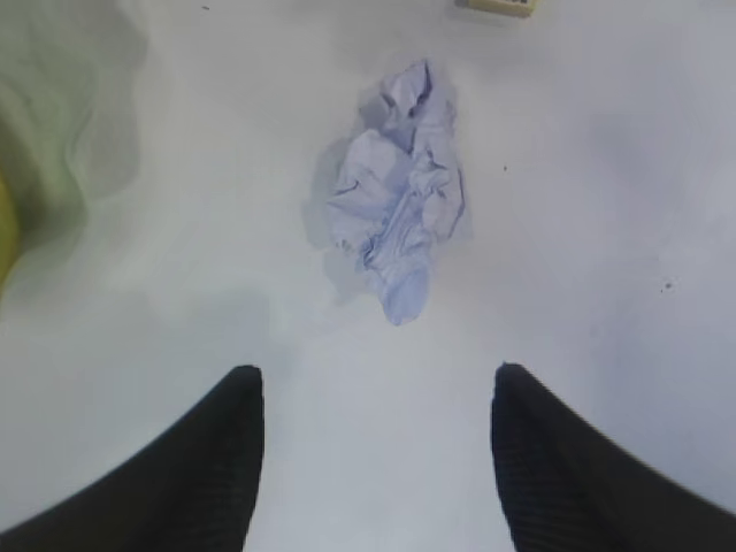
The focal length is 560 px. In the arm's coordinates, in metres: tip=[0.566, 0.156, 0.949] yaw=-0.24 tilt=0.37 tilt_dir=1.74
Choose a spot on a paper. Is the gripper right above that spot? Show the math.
Paper: pixel (397, 201)
Going straight down, the gripper lands at: (425, 308)
Error right in the picture ≈ -0.011 m
Error up in the picture ≈ 0.053 m
Picture right, in the arm's axes = (cos(yaw), sin(yaw)) = (cos(-0.24), sin(-0.24)) = (0.971, -0.238)
Picture up, in the arm's axes = (-sin(yaw), cos(yaw)) = (0.238, 0.971)
Move = error right * picture right + error up * picture up = -0.011 * (0.971, -0.238) + 0.053 * (0.238, 0.971) = (0.002, 0.054) m
Target = tip + move = (0.566, 0.156) + (0.002, 0.054) = (0.568, 0.210) m
Distance to move = sqrt(0.002^2 + 0.054^2) = 0.054 m
Lined up (within 0.02 m)? 0.054 >= 0.02, so no
